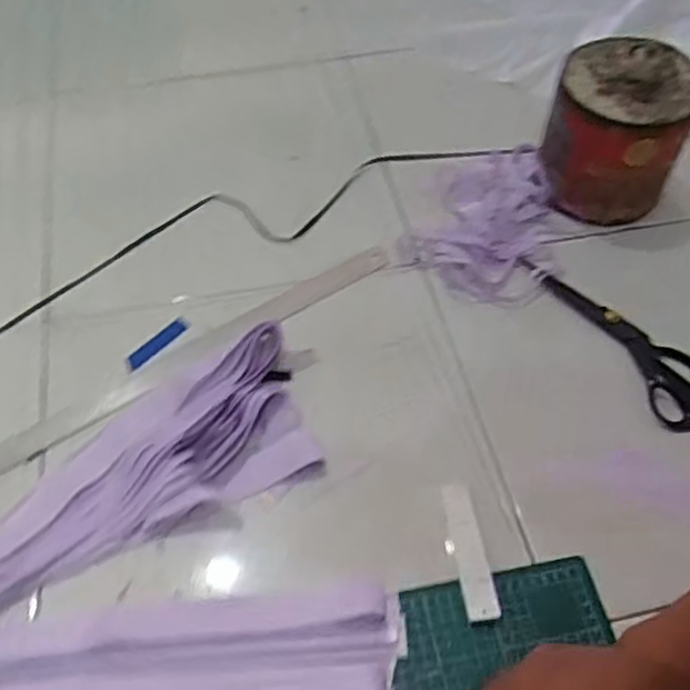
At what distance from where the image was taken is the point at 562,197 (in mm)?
823

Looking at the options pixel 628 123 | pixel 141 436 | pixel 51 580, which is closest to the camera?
pixel 51 580

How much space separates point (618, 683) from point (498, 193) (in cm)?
56.0

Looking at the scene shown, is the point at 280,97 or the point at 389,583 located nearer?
the point at 389,583

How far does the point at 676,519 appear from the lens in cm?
64.3

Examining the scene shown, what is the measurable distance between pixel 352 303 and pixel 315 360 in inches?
3.39

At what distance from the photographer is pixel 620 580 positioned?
611 millimetres

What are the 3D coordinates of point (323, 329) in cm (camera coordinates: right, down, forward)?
(-2.1, -1.6, 74.5)

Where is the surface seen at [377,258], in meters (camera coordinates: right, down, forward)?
(0.036, -0.097, 0.829)

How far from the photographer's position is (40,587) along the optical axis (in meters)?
0.600

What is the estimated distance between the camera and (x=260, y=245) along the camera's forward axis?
0.838 metres

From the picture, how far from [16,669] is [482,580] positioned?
14.35 inches

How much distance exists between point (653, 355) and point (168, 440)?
47.0cm

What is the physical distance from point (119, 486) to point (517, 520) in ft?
1.136

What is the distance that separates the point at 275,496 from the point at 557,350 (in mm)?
320

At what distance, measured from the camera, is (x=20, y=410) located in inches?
27.28

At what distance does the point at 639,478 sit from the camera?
67.3cm

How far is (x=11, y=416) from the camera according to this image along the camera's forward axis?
2.268 ft

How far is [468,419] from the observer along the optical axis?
711 millimetres

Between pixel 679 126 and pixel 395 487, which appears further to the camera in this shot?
pixel 679 126

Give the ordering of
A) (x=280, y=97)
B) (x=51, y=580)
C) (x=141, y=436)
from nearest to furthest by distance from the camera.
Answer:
(x=51, y=580) < (x=141, y=436) < (x=280, y=97)

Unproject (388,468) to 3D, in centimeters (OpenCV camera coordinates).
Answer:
(3.9, 11.1, 67.3)

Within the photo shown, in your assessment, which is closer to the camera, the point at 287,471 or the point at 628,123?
the point at 287,471
